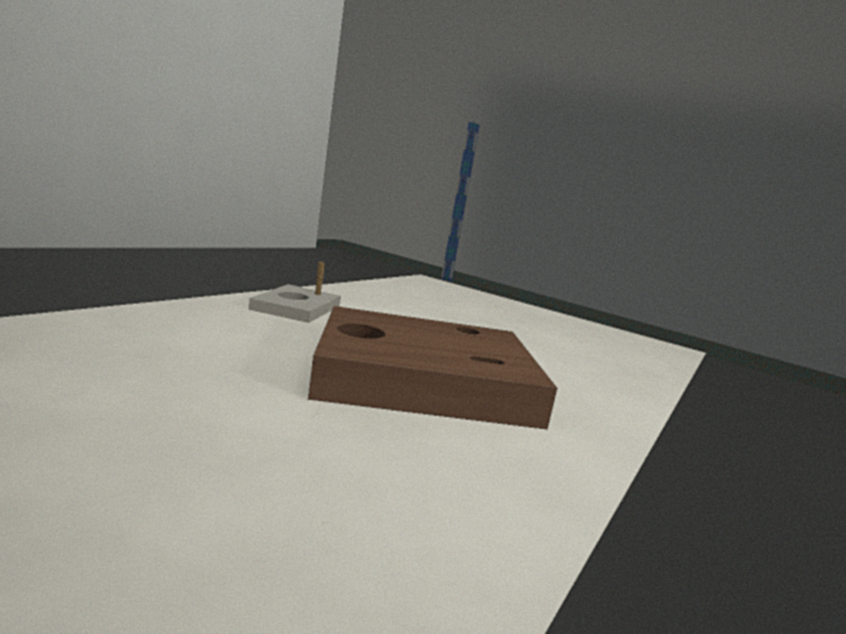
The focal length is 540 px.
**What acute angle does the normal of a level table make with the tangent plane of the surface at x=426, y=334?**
90°

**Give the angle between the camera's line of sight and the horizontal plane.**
14°

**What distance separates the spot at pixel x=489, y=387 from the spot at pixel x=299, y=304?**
9 in

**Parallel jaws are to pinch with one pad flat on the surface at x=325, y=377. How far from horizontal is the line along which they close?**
0°

